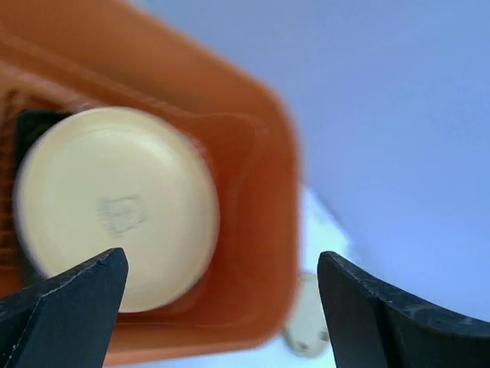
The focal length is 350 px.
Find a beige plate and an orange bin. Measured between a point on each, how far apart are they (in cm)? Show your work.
Beige plate: pixel (113, 178), depth ≈ 34.2 cm
Orange bin: pixel (57, 54), depth ≈ 33.1 cm
Gap in the image plane ≈ 12.7 cm
Depth gap = 34.2 - 33.1 = 1.1 cm
Total distance = √(gap in the image plane² + depth gap²) = √(12.7² + 1.1²) = 12.7 cm
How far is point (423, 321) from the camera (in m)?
0.073
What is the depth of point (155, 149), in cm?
37.3
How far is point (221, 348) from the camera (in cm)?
30.3
